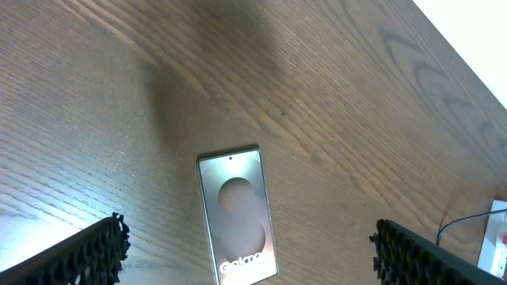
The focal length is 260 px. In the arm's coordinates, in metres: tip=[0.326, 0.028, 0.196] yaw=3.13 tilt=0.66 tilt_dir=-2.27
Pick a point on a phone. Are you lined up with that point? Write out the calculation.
Phone: pixel (231, 174)
Where the gripper would land if lowered vertically: (170, 179)
Offset right in the picture ~ 0.066 m
Offset up in the picture ~ 0.005 m
Picture right, in the arm's axes = (cos(yaw), sin(yaw)) = (cos(3.13), sin(3.13)) = (-1.000, 0.012)
Picture up, in the arm's axes = (-sin(yaw), cos(yaw)) = (-0.012, -1.000)
Move = offset right * picture right + offset up * picture up = 0.066 * (-1.000, 0.012) + 0.005 * (-0.012, -1.000) = (-0.066, -0.004) m
Target = tip + move = (0.326, 0.028) + (-0.066, -0.004) = (0.260, 0.024) m
Distance to move = sqrt((-0.066)**2 + (-0.004)**2) = 0.066 m
Lined up (within 0.02 m)? 0.066 >= 0.02, so no
